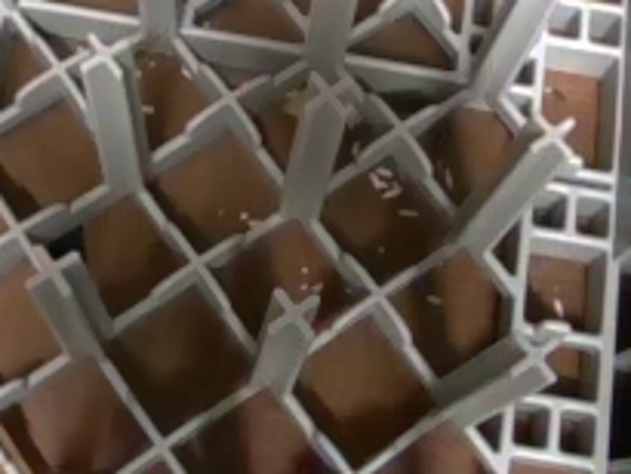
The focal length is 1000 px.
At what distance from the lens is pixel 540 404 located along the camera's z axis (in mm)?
295

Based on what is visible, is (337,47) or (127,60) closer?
(127,60)

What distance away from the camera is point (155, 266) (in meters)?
0.304

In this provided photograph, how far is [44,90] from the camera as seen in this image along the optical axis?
30.6 centimetres

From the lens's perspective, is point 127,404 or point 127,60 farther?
point 127,404

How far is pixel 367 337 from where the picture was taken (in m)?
0.305

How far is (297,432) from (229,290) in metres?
0.047

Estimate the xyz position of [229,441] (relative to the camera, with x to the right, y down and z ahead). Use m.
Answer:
(-0.025, 0.059, 0.291)

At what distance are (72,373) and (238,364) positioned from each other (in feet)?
0.161

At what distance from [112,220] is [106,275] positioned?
1.8 centimetres

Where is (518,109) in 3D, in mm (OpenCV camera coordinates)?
(66, -42, 332)

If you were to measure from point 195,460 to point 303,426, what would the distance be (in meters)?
0.033

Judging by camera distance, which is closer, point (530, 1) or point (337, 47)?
point (530, 1)

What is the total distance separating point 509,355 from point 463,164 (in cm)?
9.7

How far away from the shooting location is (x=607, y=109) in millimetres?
331

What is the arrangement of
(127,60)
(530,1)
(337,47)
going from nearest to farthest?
(127,60) → (530,1) → (337,47)

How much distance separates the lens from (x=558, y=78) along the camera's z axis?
1.114ft

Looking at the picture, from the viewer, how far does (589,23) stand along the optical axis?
33.5 centimetres

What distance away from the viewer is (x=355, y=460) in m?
0.294

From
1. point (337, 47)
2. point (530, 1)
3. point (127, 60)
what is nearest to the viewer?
point (127, 60)

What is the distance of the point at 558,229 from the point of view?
314mm

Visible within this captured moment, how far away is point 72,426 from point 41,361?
2.1 centimetres

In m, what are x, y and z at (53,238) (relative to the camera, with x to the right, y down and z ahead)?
(-0.080, 0.000, 0.301)
